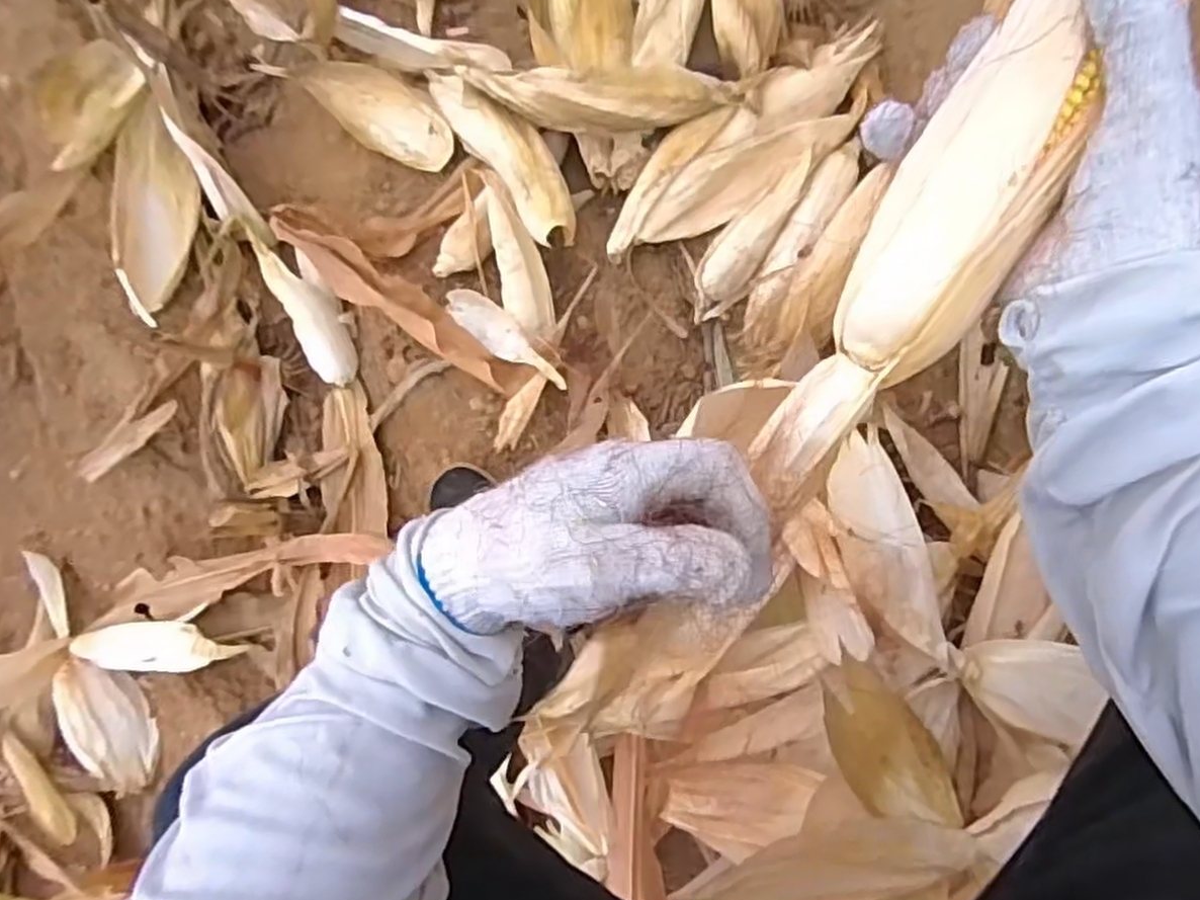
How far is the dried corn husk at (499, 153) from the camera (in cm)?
81.2
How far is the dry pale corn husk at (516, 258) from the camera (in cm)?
80.7
